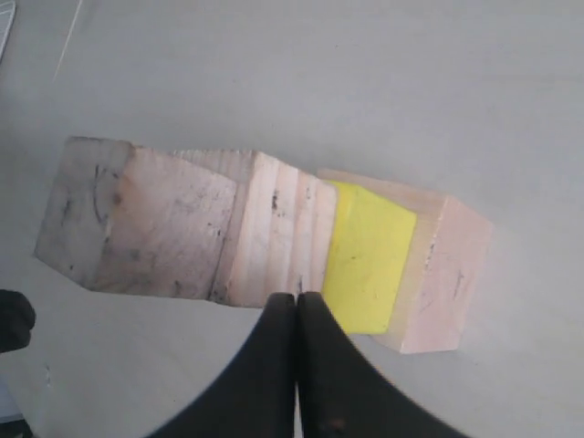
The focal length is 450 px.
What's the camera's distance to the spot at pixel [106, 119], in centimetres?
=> 60.5
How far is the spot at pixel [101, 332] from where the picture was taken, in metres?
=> 0.506
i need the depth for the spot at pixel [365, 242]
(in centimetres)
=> 18.9
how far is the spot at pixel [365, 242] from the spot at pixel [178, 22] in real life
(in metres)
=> 0.459
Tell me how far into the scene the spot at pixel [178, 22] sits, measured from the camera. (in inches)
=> 21.6
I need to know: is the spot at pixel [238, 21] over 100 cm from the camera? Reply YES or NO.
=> NO
